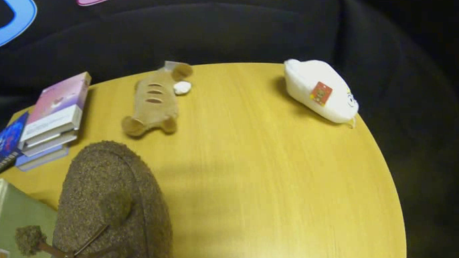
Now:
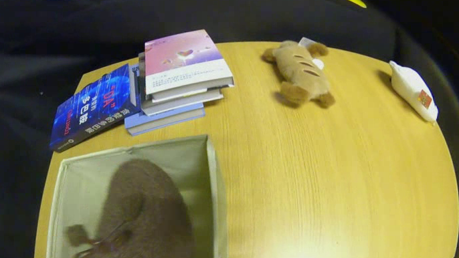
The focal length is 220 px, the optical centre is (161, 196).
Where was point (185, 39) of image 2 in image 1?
[65, 86]
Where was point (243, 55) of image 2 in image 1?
[121, 90]
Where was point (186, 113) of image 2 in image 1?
[54, 153]
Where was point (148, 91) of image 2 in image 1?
[23, 139]
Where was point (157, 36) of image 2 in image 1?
[65, 78]
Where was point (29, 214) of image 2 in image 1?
out of view
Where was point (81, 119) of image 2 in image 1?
out of view
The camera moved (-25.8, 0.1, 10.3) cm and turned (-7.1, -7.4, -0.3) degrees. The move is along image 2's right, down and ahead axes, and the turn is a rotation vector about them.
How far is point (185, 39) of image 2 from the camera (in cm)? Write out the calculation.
Match in image 1: (65, 86)
Lens distortion: too large to triangulate
Estimated depth ≈ 38.9 cm
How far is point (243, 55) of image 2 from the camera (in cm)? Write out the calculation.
Match in image 1: (121, 90)
Lens distortion: too large to triangulate
Estimated depth ≈ 43.5 cm
